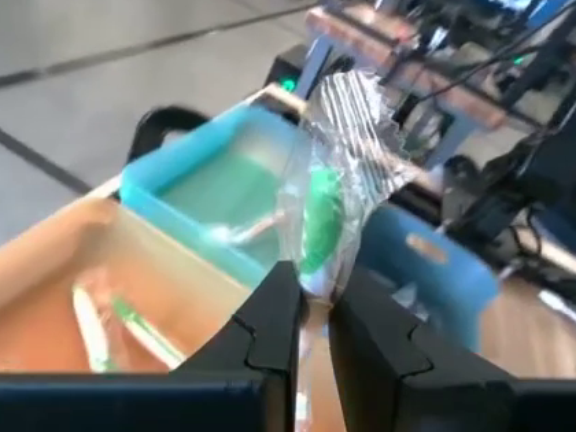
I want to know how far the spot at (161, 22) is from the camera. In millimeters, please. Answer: Roughly 3372 millimeters.
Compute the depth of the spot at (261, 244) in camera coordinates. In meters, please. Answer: Roughly 0.444 meters.
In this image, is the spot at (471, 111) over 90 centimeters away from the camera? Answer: Yes.
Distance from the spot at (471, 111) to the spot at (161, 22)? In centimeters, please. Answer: Roughly 266.1 centimeters.
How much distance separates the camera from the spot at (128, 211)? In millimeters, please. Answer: Roughly 314 millimeters.
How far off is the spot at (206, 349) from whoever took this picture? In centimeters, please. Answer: Roughly 6.4 centimeters.
